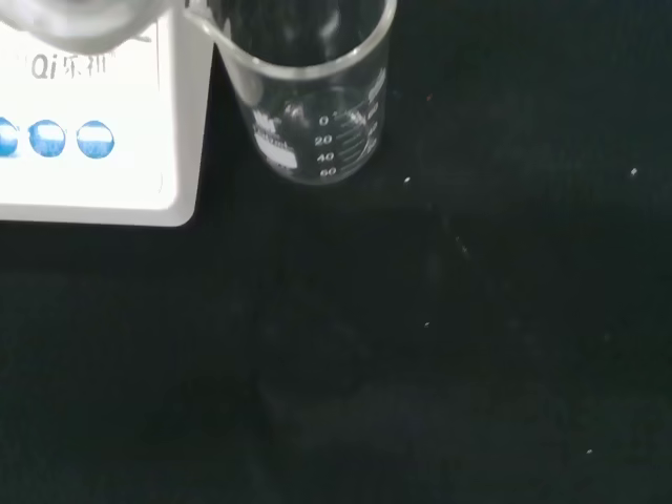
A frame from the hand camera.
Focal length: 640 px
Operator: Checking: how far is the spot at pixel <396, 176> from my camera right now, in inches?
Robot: 9.4 in
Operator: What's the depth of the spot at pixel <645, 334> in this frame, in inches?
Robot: 8.7 in
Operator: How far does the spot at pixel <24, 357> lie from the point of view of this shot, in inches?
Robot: 8.7 in
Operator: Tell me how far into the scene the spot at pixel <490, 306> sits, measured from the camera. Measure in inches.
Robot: 8.8 in
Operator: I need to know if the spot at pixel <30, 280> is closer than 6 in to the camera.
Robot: Nope
